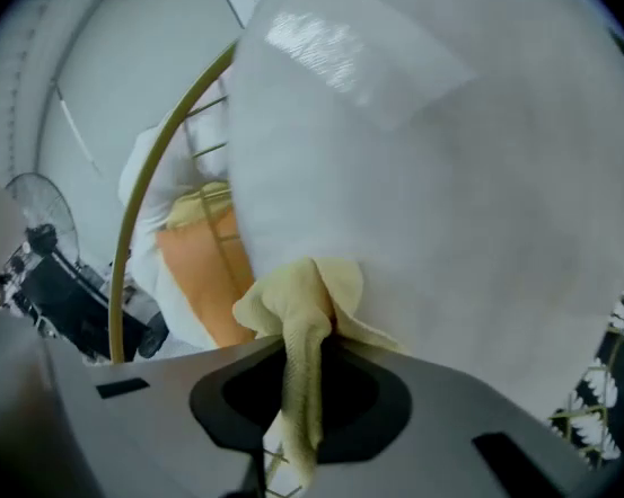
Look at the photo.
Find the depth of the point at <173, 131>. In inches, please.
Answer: About 3.9 in.
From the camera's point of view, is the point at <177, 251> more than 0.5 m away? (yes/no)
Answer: No.
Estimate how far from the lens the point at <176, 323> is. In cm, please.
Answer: About 40.8 cm.
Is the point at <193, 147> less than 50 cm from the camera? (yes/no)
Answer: Yes.
